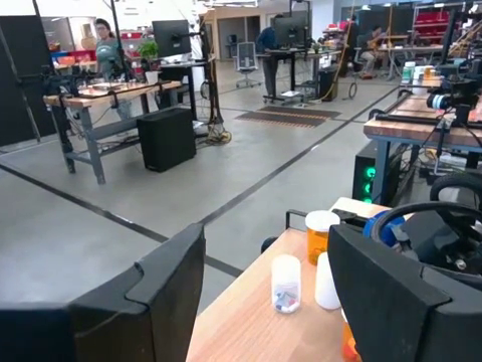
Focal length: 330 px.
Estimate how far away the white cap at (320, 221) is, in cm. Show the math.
Physical span ≈ 4.6 cm
Edge pixels: (305, 221), (339, 221)
Span in pixels = 339 − 305 = 34 px
Distance = focal length × physical span / span in pixels = 330 × 4.6 / 34 = 44.6 cm
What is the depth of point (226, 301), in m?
0.405
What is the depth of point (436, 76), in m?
1.816
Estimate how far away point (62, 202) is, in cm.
299.4
